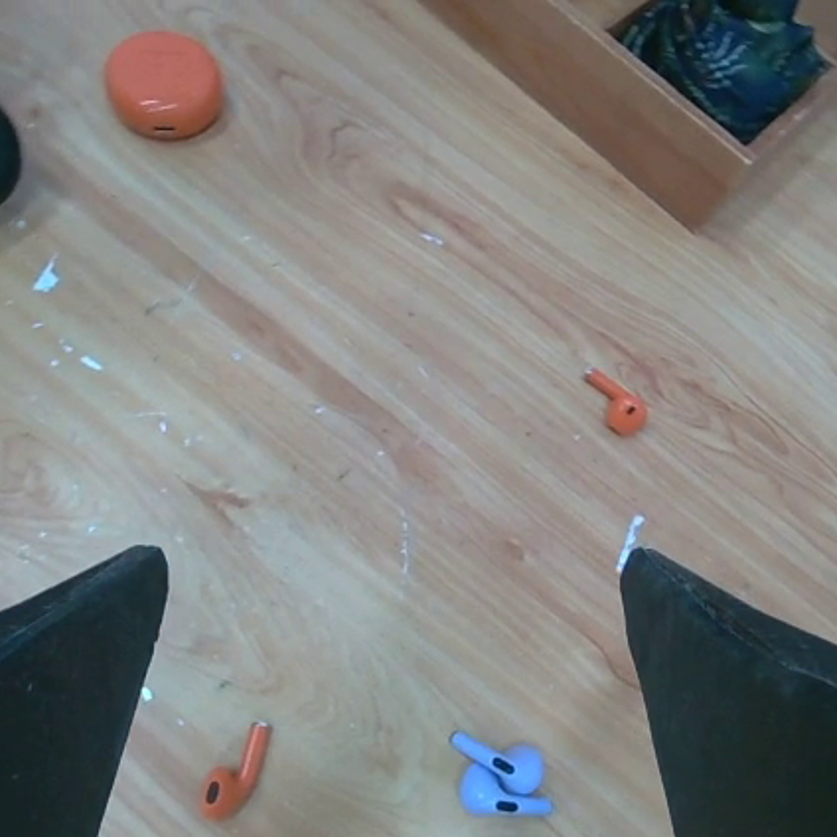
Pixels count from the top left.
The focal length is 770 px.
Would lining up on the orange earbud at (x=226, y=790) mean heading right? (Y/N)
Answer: N
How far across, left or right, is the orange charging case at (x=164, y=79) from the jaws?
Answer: With respect to the gripper tips, the lateral displacement of the orange charging case is 4.1 inches left.
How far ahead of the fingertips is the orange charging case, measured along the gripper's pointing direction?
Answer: Only counting the approach direction, the orange charging case is forward of the fingertip plane by 9.9 inches.
